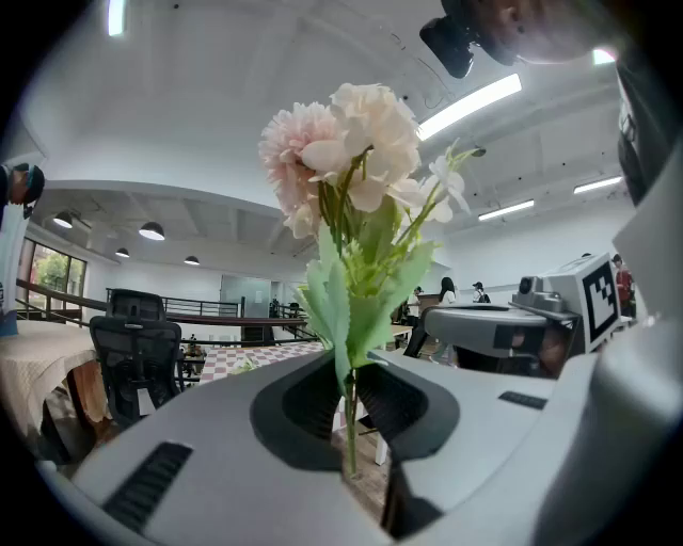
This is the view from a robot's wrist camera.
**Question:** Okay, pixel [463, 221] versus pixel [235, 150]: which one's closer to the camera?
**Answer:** pixel [235, 150]

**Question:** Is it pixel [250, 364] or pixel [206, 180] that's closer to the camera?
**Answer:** pixel [250, 364]

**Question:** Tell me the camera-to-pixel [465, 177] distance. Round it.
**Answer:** ~242 cm

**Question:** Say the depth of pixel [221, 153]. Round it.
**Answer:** ~119 cm

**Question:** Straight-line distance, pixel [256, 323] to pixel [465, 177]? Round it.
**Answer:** ~406 cm

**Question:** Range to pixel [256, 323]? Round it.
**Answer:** ~126 cm

